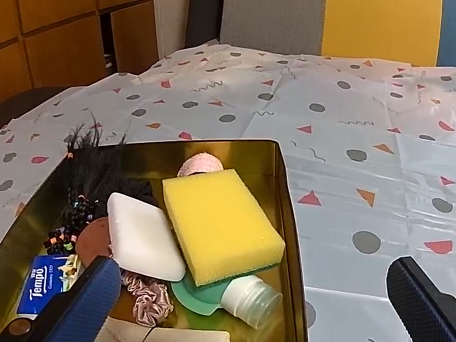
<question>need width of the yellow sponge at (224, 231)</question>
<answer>0.070 m</answer>
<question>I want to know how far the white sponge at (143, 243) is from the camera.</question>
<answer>0.235 m</answer>
